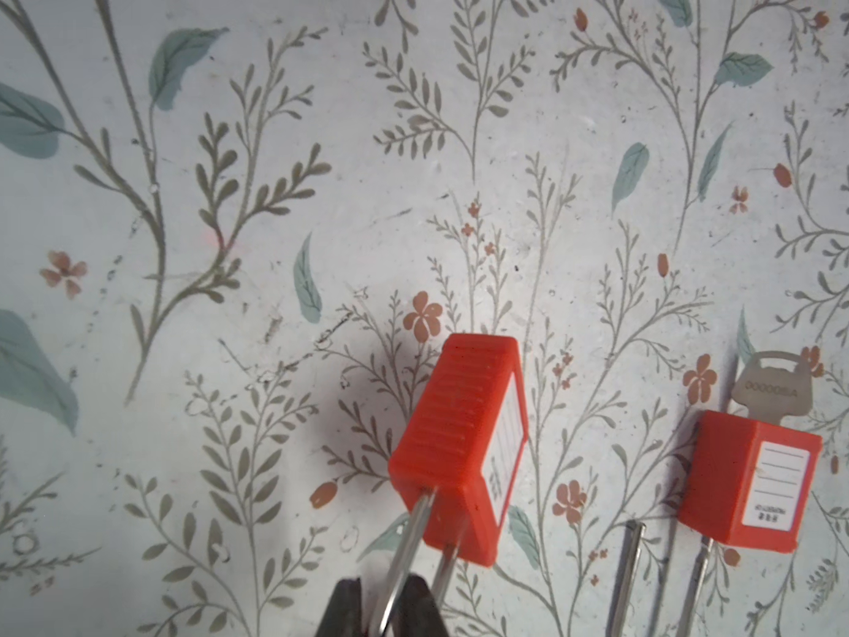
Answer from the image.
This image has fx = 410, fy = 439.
- Length of the padlock located at (x=753, y=463)?
- 8.3 centimetres
